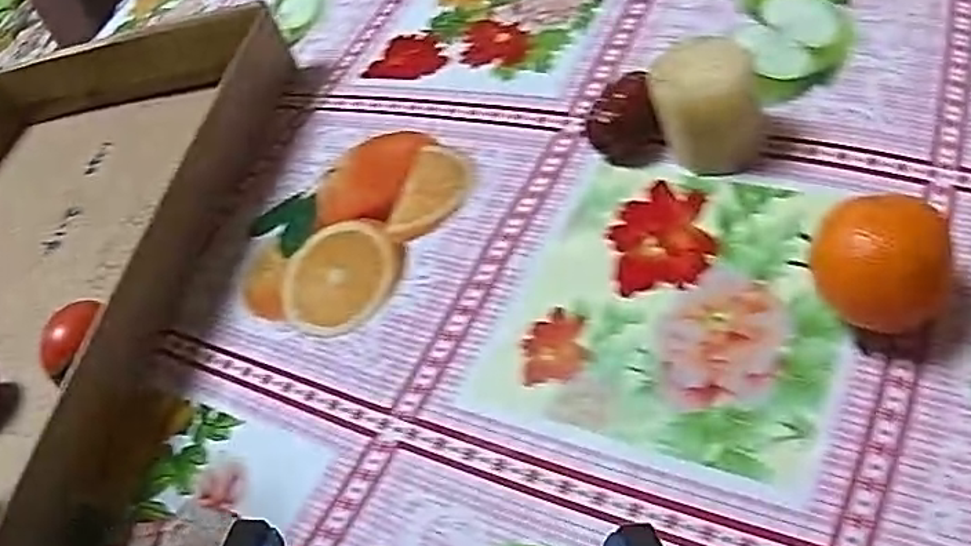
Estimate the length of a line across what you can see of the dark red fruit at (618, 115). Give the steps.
Actual span ≈ 2.8 cm
Edge pixels: (609, 81), (631, 165)
Apparent span = sqrt((631 - 609)^2 + (165 - 81)^2) = 87 px
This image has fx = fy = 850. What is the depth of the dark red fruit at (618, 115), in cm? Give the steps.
Distance from the camera = focal length * actual span / apparent span = 850 * 2.8 / 87 = 27.4 cm
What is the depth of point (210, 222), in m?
0.31
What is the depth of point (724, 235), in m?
0.23
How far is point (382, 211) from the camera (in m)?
0.29
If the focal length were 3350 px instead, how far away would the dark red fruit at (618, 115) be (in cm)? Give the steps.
Distance from the camera = focal length * actual span / apparent span = 3350 * 2.8 / 87 = 107.8 cm
